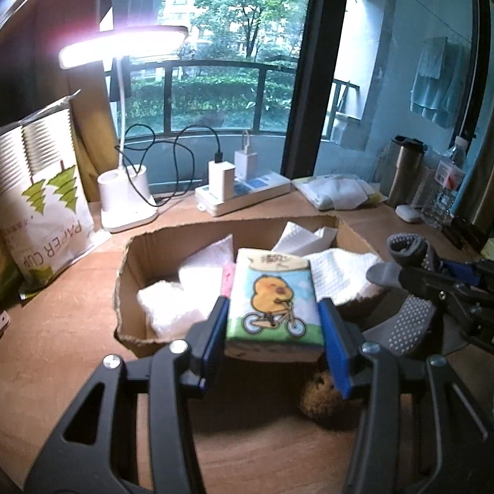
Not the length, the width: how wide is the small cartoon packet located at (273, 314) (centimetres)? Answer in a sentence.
That'd be about 4.3 cm.
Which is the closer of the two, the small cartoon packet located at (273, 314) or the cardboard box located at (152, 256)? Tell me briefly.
Going with the small cartoon packet.
